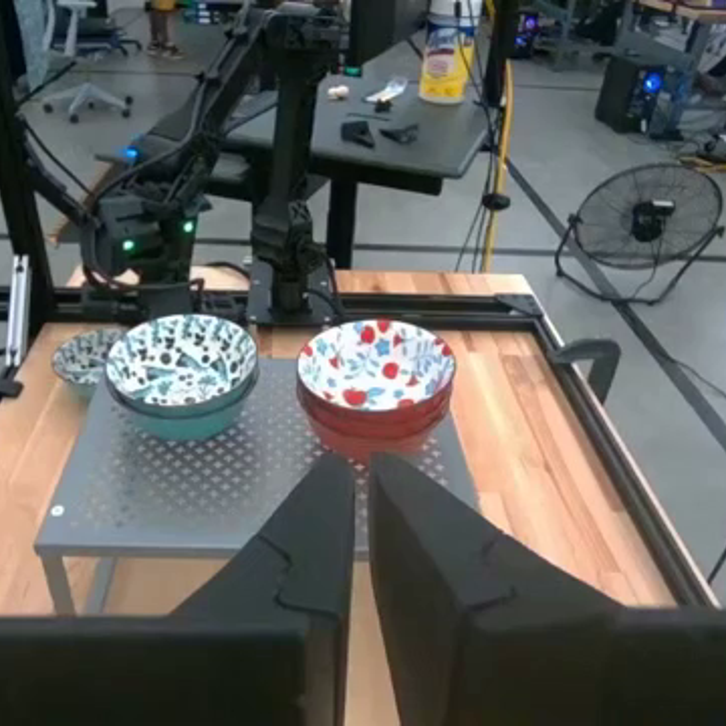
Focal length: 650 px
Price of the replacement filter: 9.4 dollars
**Question:** how much further forward from the jaw tips to the red-speckled bowl @ (378, 378)
Round it. Spell it out.
**Answer:** Fourteen inches.

**Question:** Euclidean distance, fingertips → the blue-green bowl @ (182, 372)? Round it. Spell it out.
**Answer:** Seventeen inches.

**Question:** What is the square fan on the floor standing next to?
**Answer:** The fan on the floor is round, not square, and it stands on the open floor beyond the right side of the wooden table.

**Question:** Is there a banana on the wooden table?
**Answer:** No, there isn't.

**Question:** Left/right offset of the red-speckled bowl @ (378, 378) with respect to the end effector? Round it. Spell it out.
**Answer:** Two inches to the right.

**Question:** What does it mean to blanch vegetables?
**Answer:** Boil them briefly, then cool them in ice water.

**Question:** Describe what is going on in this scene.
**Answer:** Patterned bowls are stacked on and near a grey perforated stand on a wooden table, with a black gripper in the foreground. Black robot arms are mounted at the far side of the table. Behind it is a workshop-like room with a dark table, a fan and an office chair.

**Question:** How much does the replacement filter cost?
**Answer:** 9.4 dollars

